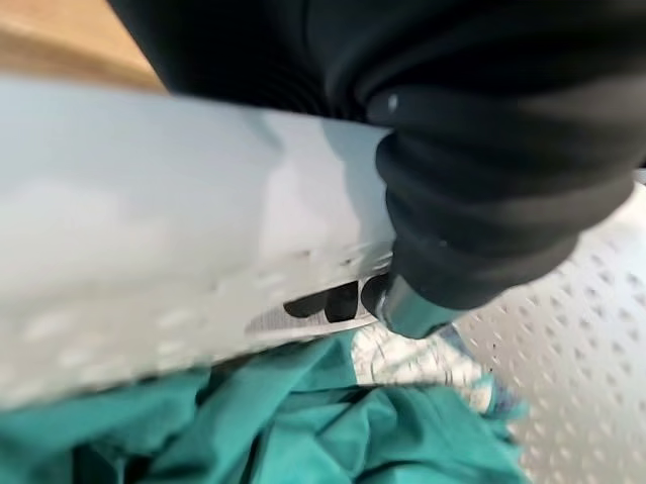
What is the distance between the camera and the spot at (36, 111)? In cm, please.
4.2 cm
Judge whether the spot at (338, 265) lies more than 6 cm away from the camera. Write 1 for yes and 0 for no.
1
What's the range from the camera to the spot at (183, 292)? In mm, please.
67 mm
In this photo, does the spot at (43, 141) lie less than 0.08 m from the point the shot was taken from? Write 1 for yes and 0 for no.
1
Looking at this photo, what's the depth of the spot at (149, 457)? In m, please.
0.101 m
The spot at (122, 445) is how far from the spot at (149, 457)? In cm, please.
0.9 cm
